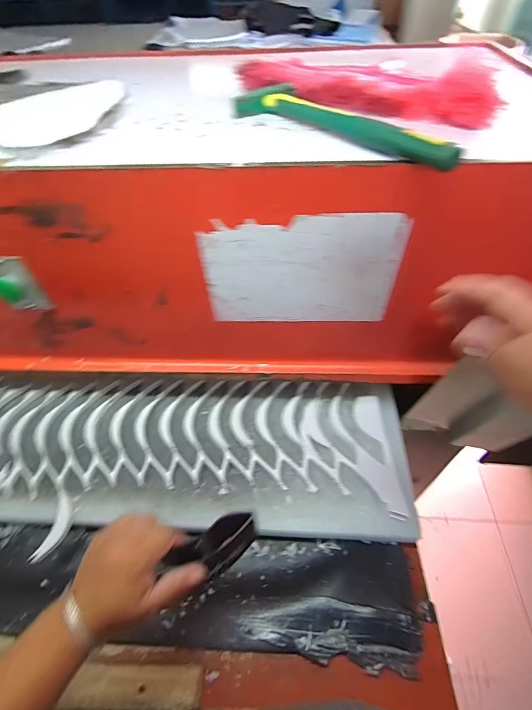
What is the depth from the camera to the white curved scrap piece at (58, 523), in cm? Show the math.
Edges: (64, 490), (31, 563)
Actual span across the view ≈ 12.2 cm
Span in the image = √((64 - 31)² + (563 - 490)²) = 80 px
Focal length ≈ 350 px
Distance = focal length × actual span / span in the image = 350 × 12.2 / 80 = 53.4 cm
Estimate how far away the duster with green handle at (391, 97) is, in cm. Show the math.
Edges: (234, 102), (504, 104)
Actual span across the view ≈ 34.7 cm
Span in the image = √((504 - 234)² + (104 - 102)²) = 270 px
Distance = focal length × actual span / span in the image = 350 × 34.7 / 270 = 45.0 cm
